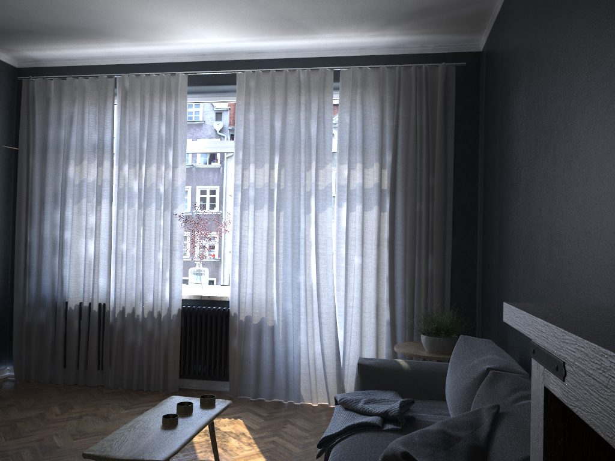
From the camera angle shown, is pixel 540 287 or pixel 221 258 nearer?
pixel 540 287

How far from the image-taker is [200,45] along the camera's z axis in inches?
181

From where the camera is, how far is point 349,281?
14.2 ft

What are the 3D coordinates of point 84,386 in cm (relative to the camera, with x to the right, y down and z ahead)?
(-197, 131, 472)

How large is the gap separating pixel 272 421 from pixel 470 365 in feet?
6.21

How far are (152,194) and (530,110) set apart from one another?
3175 millimetres

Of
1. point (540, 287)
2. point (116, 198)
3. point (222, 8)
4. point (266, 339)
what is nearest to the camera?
point (540, 287)

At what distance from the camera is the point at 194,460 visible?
10.3ft

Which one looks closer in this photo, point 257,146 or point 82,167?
point 257,146

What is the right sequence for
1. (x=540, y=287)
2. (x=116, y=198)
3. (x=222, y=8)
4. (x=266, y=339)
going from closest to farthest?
1. (x=540, y=287)
2. (x=222, y=8)
3. (x=266, y=339)
4. (x=116, y=198)

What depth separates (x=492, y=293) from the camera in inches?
148

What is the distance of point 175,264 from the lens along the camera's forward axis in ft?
15.1

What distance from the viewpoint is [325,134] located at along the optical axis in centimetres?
444

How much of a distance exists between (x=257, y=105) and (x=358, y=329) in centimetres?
206

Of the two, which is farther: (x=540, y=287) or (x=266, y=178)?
(x=266, y=178)

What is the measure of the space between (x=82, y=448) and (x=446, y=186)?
125 inches

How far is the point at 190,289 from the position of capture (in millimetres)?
4768

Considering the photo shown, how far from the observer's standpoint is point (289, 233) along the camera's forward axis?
4474mm

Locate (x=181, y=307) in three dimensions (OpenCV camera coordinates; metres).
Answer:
(-1.10, 0.60, 4.64)

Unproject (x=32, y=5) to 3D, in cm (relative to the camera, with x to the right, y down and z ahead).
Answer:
(-201, -170, 389)

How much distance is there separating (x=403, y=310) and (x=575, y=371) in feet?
11.8

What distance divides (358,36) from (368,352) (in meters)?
2.56

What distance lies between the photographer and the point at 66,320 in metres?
4.81
